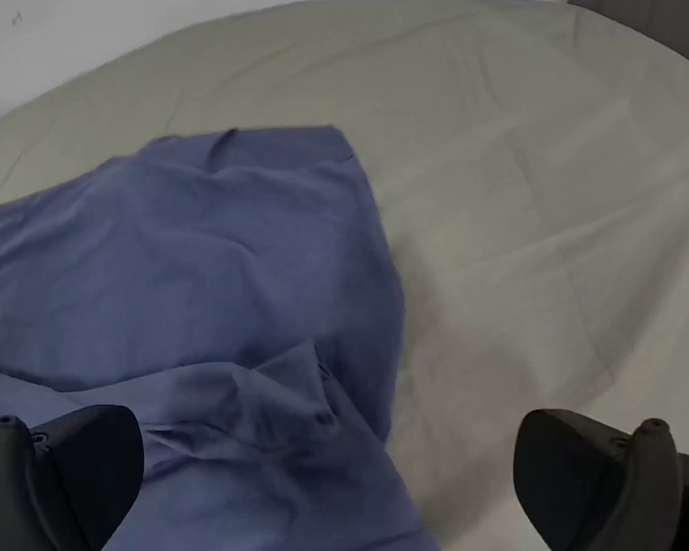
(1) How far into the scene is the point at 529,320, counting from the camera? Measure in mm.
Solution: 163
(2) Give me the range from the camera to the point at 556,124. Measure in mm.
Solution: 243
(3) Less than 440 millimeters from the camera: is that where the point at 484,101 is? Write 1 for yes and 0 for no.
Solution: 1
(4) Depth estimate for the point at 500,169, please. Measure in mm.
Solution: 220
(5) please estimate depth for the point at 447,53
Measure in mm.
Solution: 333
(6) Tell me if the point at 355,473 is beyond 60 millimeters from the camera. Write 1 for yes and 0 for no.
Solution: 1
